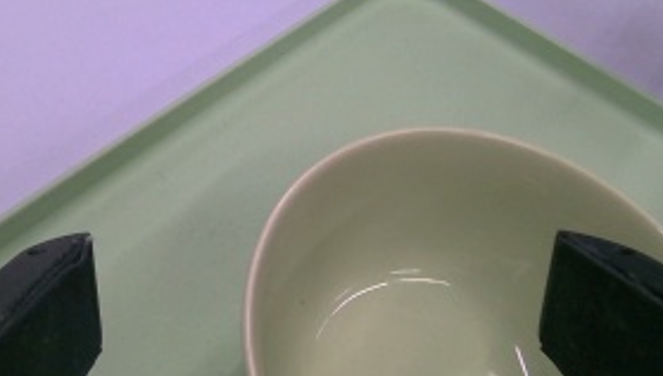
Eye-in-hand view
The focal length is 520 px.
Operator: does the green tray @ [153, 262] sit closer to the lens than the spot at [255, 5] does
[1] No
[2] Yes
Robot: [2]
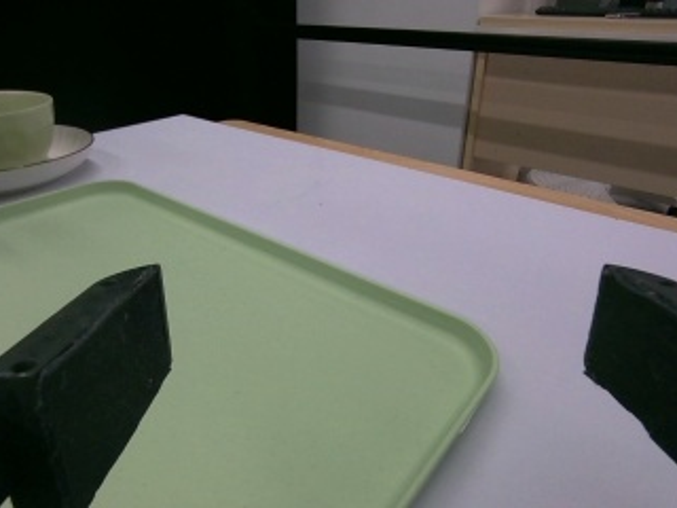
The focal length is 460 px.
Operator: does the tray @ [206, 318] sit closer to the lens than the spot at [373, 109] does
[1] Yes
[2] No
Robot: [1]
